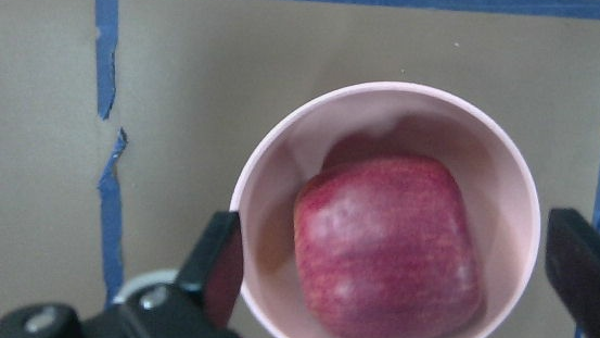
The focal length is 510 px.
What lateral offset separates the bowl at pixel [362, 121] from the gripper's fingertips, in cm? left: 1 cm
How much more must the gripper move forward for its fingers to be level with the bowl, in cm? approx. 7 cm
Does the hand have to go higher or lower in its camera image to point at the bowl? up
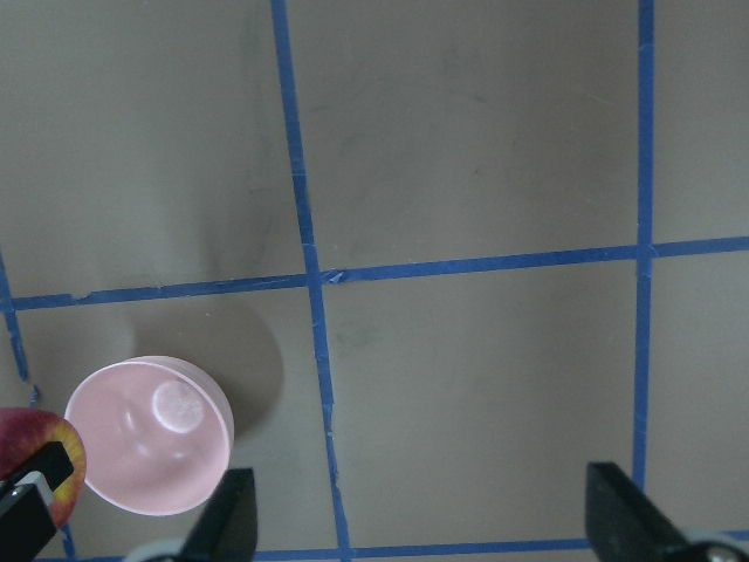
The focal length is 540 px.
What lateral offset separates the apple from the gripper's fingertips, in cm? left: 20 cm
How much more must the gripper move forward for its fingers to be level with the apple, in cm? approx. 13 cm
